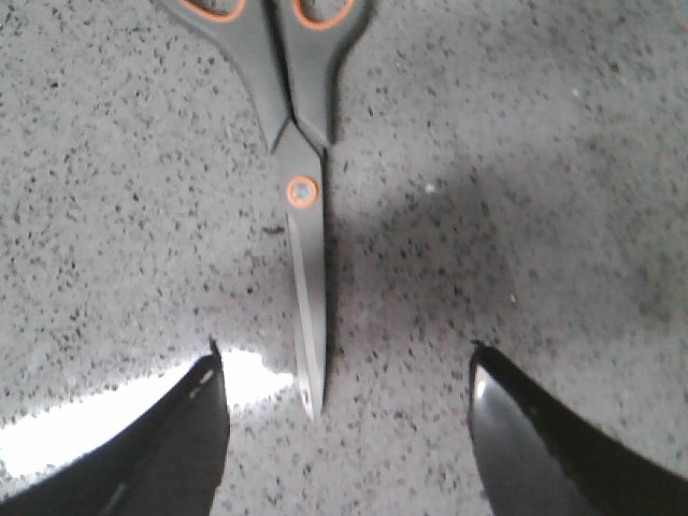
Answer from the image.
<question>is point <372, 298> closer than 80 mm to the camera
Answer yes or no.</question>
<answer>No</answer>
<question>camera to point <275, 26> distance pls</question>
<answer>184 mm</answer>
<question>closest to cam between point <607, 491> and point <478, 401>?</question>
<answer>Point <607, 491></answer>
<question>What is the distance between the camera and point <214, 126>?</question>
<answer>191 mm</answer>
